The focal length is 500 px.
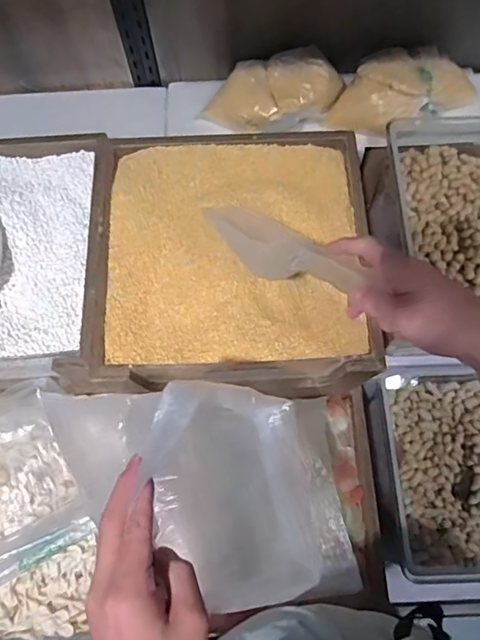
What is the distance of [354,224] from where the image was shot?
65.7 centimetres

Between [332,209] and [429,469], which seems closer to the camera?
[332,209]

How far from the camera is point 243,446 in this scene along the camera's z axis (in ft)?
1.651

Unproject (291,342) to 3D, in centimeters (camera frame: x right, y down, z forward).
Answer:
(6.1, 2.7, 60.0)

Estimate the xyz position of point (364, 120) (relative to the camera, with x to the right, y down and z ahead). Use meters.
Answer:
(0.179, -0.286, 0.732)

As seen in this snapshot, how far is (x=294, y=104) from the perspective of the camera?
718mm

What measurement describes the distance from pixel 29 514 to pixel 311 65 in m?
0.730

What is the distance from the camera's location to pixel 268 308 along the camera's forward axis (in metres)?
0.621

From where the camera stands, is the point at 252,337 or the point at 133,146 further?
the point at 133,146

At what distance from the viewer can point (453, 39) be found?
75.5cm

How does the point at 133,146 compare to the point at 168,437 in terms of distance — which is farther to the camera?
the point at 133,146

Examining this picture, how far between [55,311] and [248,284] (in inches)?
10.07

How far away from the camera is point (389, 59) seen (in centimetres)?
72.3

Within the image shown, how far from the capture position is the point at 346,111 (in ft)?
2.426

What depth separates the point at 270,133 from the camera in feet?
2.347

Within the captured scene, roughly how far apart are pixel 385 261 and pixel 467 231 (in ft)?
1.153

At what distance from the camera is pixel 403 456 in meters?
0.750

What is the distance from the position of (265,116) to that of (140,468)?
543 millimetres

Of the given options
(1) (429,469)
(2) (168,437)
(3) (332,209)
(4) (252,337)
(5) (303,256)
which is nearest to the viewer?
(2) (168,437)

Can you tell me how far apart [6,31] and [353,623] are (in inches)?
34.63

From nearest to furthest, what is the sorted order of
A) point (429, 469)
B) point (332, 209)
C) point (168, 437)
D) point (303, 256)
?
point (168, 437) → point (303, 256) → point (332, 209) → point (429, 469)

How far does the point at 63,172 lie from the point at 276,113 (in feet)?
1.039

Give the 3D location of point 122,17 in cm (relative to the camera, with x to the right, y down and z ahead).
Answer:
(-16.3, -41.8, 71.6)
